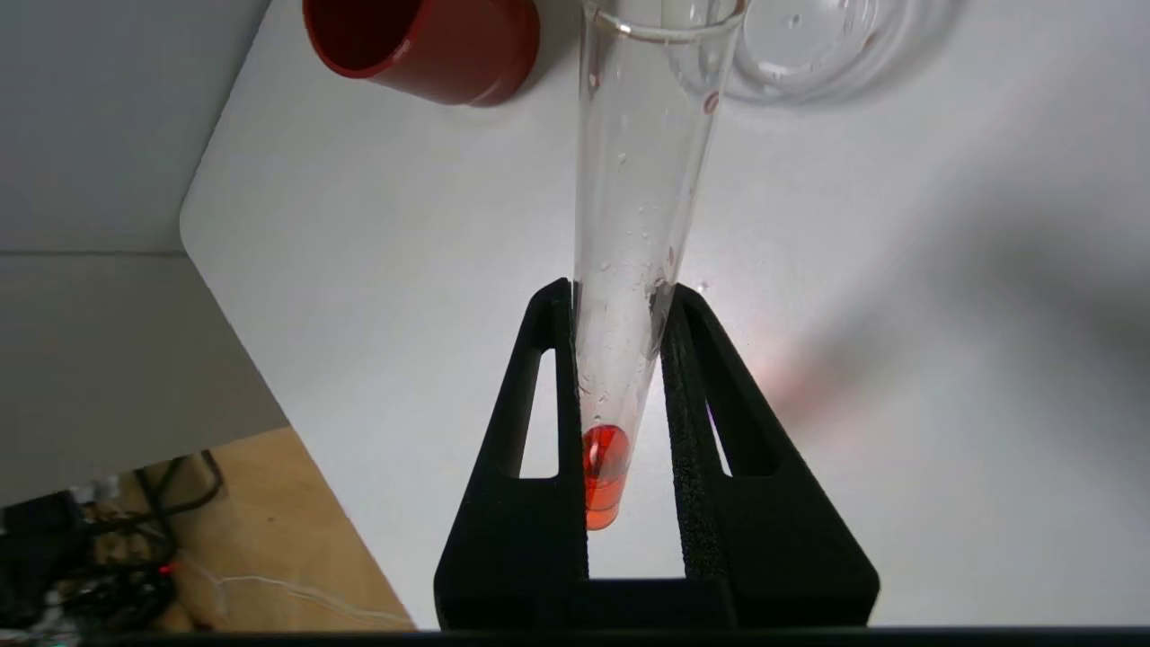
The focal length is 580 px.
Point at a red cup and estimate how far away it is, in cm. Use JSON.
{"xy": [449, 50], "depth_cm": 26.1}
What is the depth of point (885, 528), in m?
0.246
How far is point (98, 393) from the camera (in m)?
0.611
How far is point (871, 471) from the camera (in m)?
0.247
